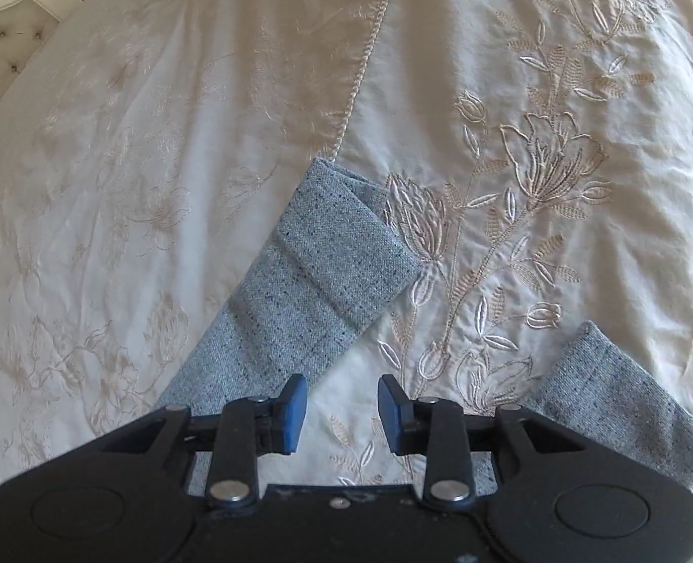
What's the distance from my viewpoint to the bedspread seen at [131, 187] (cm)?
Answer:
That's 33.8 cm.
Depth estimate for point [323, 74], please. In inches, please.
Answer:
Maybe 9.4 in.
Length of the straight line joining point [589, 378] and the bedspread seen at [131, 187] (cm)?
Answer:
About 41.9 cm.
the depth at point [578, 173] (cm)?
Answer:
Its depth is about 16.7 cm.
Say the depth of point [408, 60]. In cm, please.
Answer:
Its depth is about 20.4 cm.
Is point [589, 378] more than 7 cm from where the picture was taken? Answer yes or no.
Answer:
yes
